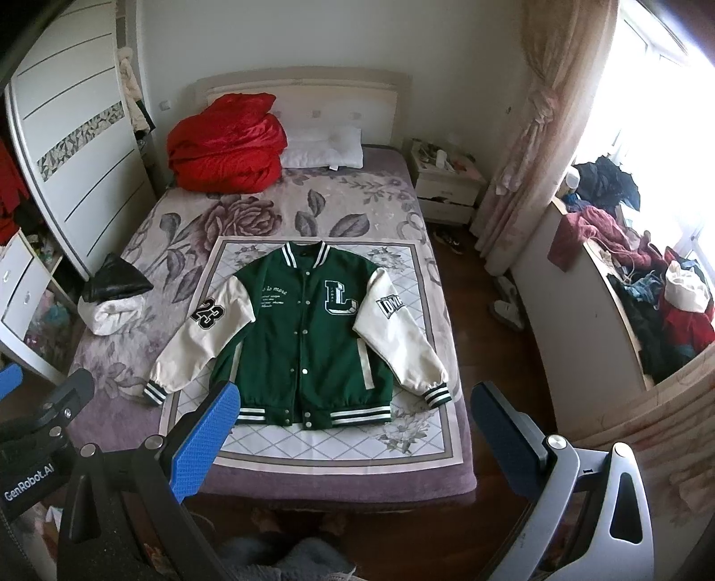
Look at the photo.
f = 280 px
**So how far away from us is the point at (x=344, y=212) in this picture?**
~48.0in

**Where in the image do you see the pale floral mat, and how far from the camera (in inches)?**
(x=312, y=442), 25.9in

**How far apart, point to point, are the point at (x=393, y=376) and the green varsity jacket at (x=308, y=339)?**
~11.1in

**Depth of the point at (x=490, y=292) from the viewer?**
~62.8in

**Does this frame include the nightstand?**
Yes

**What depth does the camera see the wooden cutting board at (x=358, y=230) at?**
Not in the image

